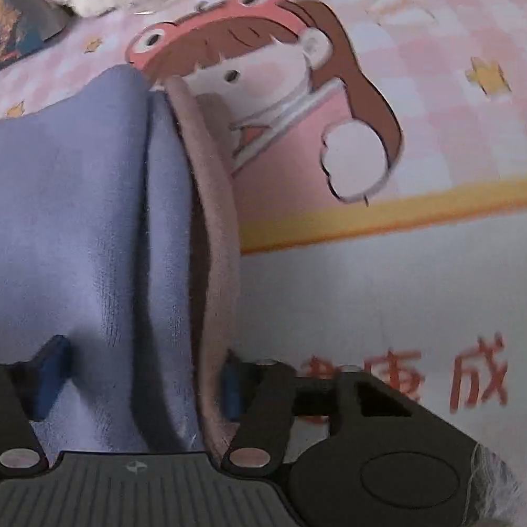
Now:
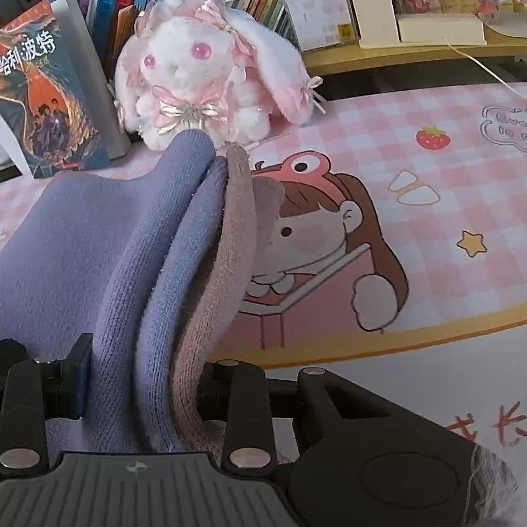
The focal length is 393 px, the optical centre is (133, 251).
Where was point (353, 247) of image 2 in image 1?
[319, 85]
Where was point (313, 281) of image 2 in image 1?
[268, 134]
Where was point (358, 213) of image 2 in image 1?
[326, 43]
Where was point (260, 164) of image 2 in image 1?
[203, 6]
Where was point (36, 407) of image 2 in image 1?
on the gripper
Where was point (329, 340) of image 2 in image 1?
[290, 216]
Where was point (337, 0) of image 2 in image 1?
out of view
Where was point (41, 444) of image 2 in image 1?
on the gripper
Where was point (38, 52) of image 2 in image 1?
out of view
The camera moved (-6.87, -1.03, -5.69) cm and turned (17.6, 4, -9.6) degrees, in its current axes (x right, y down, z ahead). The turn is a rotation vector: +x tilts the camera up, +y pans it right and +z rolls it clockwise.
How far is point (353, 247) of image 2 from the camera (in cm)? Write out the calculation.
In image 1: (319, 85)
Lens distortion: too large to triangulate
Depth by eye ≈ 26.1 cm
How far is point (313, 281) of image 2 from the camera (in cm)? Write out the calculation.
In image 1: (268, 134)
Lens distortion: too large to triangulate
Depth by eye ≈ 26.0 cm
